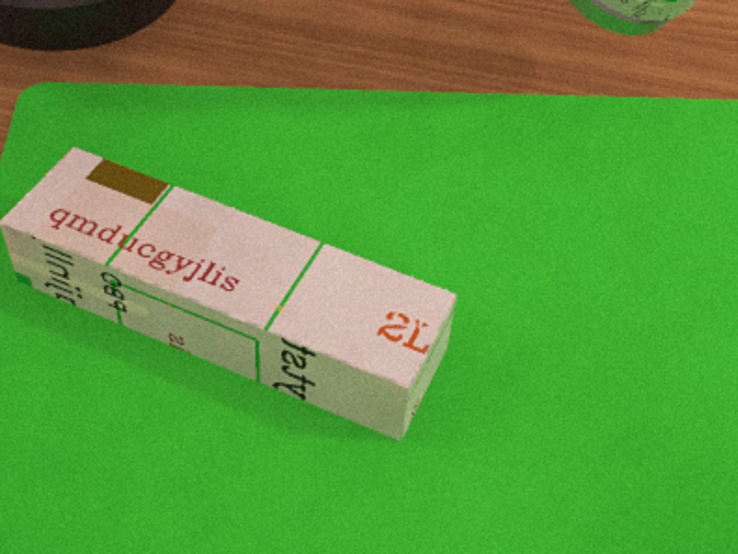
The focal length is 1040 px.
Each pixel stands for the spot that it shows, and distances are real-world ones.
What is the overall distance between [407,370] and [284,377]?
2.25 inches

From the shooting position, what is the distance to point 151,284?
0.420 metres

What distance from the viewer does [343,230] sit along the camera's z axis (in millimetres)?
498

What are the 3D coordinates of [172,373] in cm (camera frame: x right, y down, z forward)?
(-8.2, 4.0, 44.1)

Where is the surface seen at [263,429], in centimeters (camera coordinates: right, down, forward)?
(-4.3, 6.2, 42.7)

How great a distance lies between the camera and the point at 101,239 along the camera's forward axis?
17.03 inches

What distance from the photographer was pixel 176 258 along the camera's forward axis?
42.9cm

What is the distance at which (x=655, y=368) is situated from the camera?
0.457 meters

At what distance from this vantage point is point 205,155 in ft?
1.718

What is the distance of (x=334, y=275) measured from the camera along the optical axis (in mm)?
428

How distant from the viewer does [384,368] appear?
15.76 inches

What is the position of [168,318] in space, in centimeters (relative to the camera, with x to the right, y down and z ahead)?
(-8.2, 1.7, 43.4)

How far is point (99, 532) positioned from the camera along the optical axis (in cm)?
39.6
